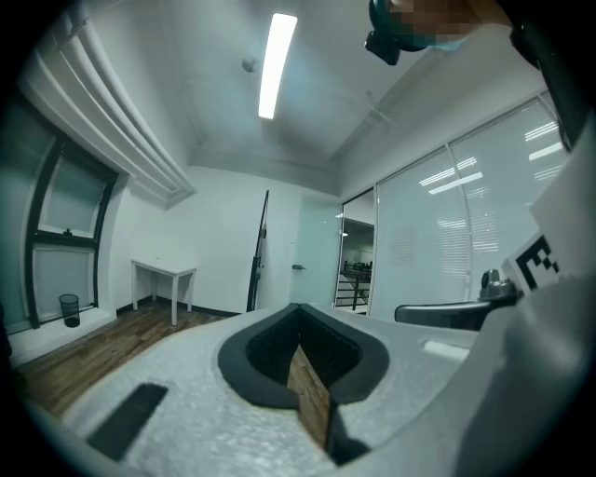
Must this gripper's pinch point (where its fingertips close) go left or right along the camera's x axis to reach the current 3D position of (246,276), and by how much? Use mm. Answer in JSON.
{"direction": "left", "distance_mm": 872}

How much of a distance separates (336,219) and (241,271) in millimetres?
1989

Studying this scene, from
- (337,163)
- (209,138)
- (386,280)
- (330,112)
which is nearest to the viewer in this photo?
(386,280)

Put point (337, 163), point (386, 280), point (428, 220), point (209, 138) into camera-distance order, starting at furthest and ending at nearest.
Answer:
point (337, 163) → point (209, 138) → point (386, 280) → point (428, 220)

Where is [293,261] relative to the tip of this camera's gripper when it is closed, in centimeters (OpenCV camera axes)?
(-9.3, 38.5, 229.5)

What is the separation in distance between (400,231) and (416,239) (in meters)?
0.231

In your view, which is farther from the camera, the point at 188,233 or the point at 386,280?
the point at 188,233

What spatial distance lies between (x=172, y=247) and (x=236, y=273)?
1.217m

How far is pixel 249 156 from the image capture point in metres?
2.518

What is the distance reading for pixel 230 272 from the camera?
2.135 metres

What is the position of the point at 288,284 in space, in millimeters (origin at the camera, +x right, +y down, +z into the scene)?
(-180, 835, 2332)

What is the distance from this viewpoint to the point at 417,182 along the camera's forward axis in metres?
1.271

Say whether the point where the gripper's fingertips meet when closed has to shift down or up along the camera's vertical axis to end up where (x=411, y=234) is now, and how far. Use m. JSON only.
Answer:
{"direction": "up", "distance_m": 0.072}

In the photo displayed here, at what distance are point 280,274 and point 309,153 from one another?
2.630 m

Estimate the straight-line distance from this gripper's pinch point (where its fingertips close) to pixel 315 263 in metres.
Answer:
2.442

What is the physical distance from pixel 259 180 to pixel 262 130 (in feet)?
3.171

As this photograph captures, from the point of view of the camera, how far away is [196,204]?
2.109 meters

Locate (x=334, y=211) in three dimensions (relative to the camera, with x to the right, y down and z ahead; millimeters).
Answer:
(717, -499, 2724)

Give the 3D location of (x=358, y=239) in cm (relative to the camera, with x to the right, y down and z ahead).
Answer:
(144.0, 9.2, 320.7)

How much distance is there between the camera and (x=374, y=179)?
6.535ft

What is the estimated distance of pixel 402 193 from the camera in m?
1.469

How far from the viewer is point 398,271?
4.559 ft

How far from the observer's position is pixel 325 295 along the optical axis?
246.9 centimetres

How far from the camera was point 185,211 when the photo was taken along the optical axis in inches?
80.47

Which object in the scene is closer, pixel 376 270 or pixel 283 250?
pixel 376 270

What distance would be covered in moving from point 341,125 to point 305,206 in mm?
1666

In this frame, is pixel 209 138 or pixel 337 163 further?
pixel 337 163
